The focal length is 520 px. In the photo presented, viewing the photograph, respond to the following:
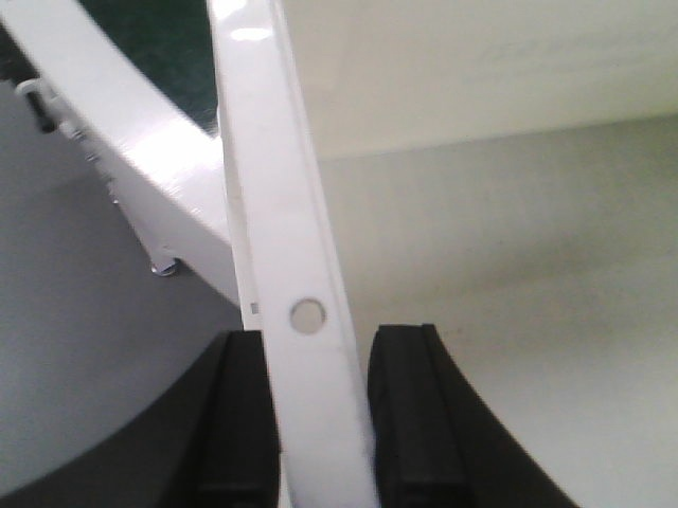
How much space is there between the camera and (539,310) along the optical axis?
32.0 centimetres

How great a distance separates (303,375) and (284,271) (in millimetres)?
18

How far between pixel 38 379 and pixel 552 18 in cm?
103.9

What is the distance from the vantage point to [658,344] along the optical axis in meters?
0.321

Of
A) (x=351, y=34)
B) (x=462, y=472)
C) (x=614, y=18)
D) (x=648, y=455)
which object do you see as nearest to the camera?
(x=462, y=472)

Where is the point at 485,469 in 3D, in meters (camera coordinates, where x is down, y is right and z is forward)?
(0.031, 0.021, 0.069)

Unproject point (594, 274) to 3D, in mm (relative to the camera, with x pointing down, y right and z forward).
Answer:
(27, 172, 336)

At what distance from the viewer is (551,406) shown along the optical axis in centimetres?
30.0

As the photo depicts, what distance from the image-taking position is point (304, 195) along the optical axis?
10.0 cm

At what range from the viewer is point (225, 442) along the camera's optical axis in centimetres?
7.8

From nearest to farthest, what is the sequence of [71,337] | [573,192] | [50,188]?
[573,192] → [71,337] → [50,188]

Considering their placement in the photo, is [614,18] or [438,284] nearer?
[614,18]

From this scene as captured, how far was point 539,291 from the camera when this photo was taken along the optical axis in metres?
0.326

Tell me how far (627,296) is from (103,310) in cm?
94.7

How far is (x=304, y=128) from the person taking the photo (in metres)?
0.107

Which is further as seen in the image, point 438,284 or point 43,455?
point 43,455

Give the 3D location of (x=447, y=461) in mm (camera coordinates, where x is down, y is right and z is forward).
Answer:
(31, 16, 70)

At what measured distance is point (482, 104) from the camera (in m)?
0.321

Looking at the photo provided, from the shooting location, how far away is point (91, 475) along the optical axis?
6.5cm

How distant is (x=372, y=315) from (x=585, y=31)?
19.2 cm

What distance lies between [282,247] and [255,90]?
3.7 centimetres

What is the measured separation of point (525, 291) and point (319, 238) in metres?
0.264

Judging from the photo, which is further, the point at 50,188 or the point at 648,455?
the point at 50,188
